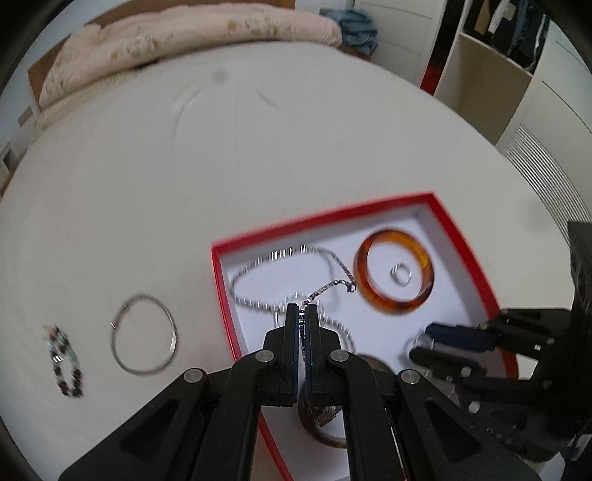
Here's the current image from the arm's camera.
est. distance the red box @ column 325, row 216 to point column 133, row 320	17.9cm
measured depth of point column 152, row 155	24.9cm
the red box @ column 325, row 216 depth estimate	16.5cm
point column 293, row 130 z-depth	28.6cm
point column 187, row 252 depth	18.2cm
point column 182, row 254 ↔ point column 177, row 235 distance	2.3cm
depth of point column 182, row 254	18.0cm
